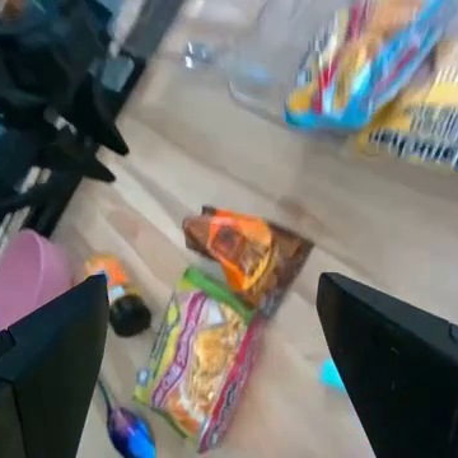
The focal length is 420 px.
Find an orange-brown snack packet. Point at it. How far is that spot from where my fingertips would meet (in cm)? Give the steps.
Where the fingertips would meet: pixel (224, 297), depth ≈ 10.9 cm
Orange-brown snack packet: pixel (260, 252), depth ≈ 38.5 cm
Forward = object depth - fingertip depth = 38.5 - 10.9 = 27.6 cm
Right of the fingertips ≈ 6.0 cm
Down from the fingertips ≈ 0.5 cm
Total distance = √(forward² + right² + down²) = √(27.6² + 6.0² + 0.5²) = 28.2 cm
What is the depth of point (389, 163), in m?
0.336
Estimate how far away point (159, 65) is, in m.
0.610
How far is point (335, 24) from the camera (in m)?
0.339
